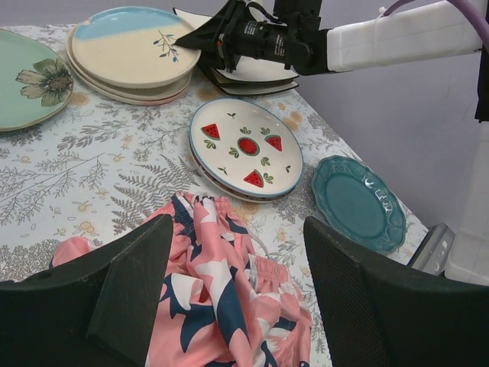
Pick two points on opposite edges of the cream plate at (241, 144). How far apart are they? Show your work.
Real size ≈ 20.3 cm
Edges: (197, 111), (295, 185)
Size in the image = √((295 − 197)² + (185 − 111)²) = 123 px
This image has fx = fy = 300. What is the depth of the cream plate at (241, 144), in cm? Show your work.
Distance from the camera = focal length × real size ÷ size in the image = 300 × 20.3 ÷ 123 = 49.5 cm
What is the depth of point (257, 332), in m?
0.272
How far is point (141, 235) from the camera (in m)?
0.112
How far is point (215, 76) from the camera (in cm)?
56.6
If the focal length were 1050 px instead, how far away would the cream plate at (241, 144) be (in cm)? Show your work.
Distance from the camera = focal length × real size ÷ size in the image = 1050 × 20.3 ÷ 123 = 173.3 cm
